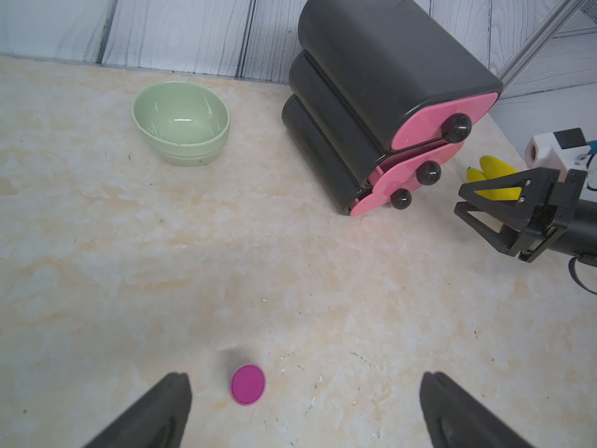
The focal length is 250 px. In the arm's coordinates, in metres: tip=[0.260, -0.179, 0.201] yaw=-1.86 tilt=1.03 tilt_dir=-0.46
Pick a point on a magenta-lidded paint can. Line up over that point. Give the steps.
Magenta-lidded paint can: at (248, 384)
Spot straight below the gripper: (250, 387)
Error right in the image ≈ -0.002 m
Error up in the image ≈ 0.003 m
Image right, in the arm's axes = (cos(yaw), sin(yaw)) = (cos(-1.86), sin(-1.86)) = (-0.285, -0.958)
Image up, in the arm's axes = (-sin(yaw), cos(yaw)) = (0.958, -0.285)
Move = error right × image right + error up × image up = -0.002 × (-0.285, -0.958) + 0.003 × (0.958, -0.285) = (0.003, 0.001) m
New position = tip + move = (0.260, -0.179) + (0.003, 0.001) = (0.263, -0.178) m
Distance to move = √(0.003² + 0.001²) = 0.003 m
Already lined up (within 0.02 m)? 0.003 < 0.02, so yes
